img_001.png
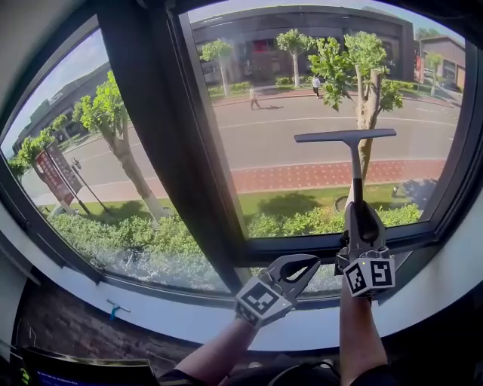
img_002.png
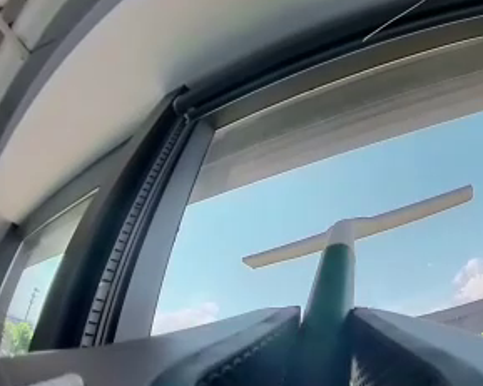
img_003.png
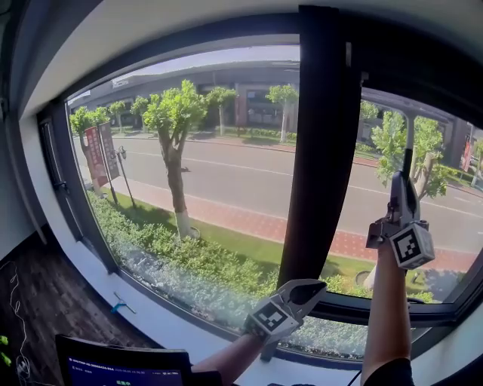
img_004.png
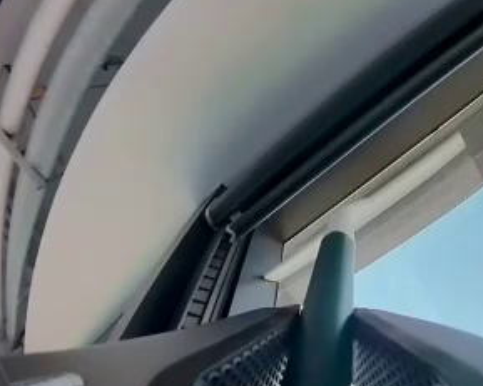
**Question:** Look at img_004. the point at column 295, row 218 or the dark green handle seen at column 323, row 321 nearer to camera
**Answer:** The dark green handle seen at column 323, row 321

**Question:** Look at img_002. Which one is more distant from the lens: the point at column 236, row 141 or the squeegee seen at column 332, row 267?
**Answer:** The point at column 236, row 141

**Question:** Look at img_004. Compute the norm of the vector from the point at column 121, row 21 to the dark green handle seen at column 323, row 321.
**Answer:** Around 60.2 cm

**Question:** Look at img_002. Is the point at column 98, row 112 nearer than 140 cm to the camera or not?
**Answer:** Yes

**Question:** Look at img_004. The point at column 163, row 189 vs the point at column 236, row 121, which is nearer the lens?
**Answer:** The point at column 236, row 121

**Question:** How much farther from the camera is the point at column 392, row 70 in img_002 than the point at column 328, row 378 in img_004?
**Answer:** 36.3 cm

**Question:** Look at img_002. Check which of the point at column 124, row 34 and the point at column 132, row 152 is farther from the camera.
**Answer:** The point at column 124, row 34

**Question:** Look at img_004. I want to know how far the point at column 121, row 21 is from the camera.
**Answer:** Around 45.6 cm

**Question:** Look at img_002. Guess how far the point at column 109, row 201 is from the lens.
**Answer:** Around 40.8 cm

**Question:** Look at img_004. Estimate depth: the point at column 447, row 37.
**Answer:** Around 16.8 cm

